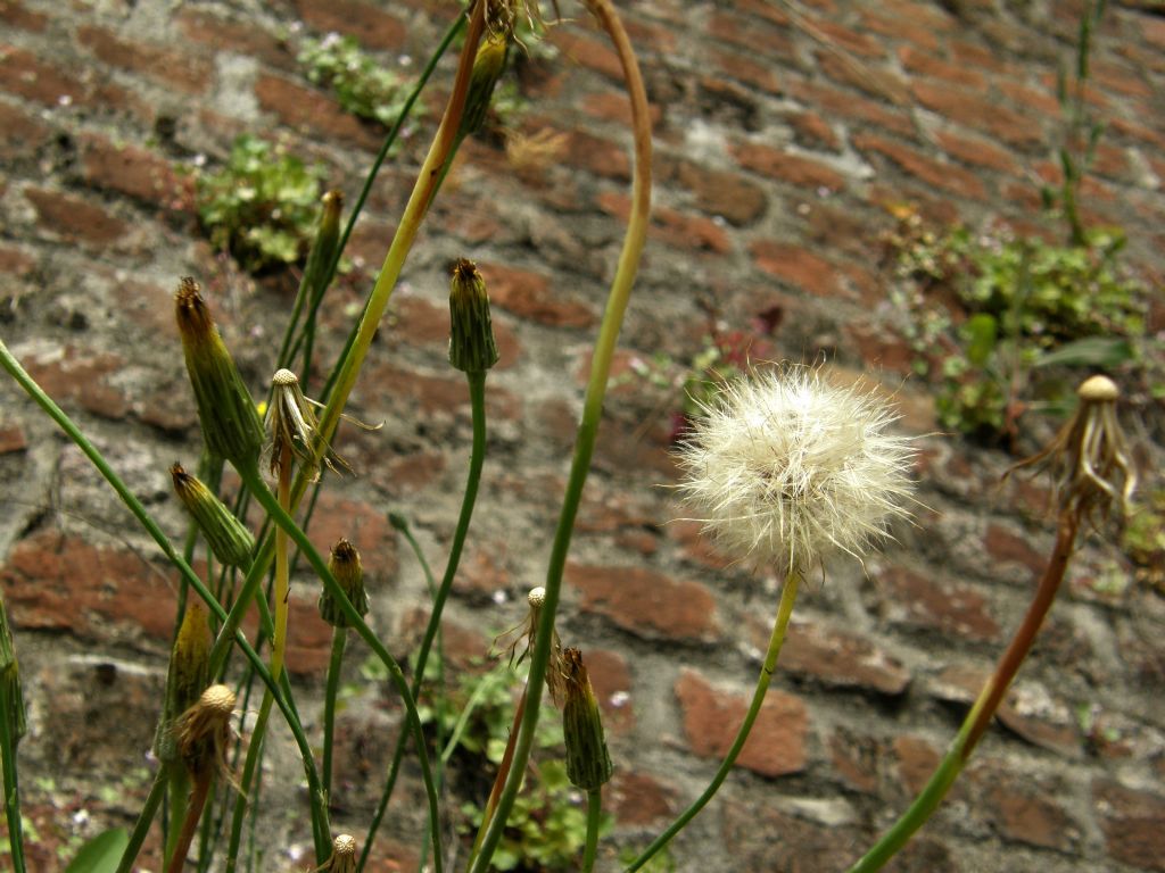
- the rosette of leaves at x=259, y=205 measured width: 0.4 feet
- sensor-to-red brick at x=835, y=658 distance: 5.3 feet
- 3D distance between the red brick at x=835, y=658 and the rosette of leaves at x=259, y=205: 2.5 feet
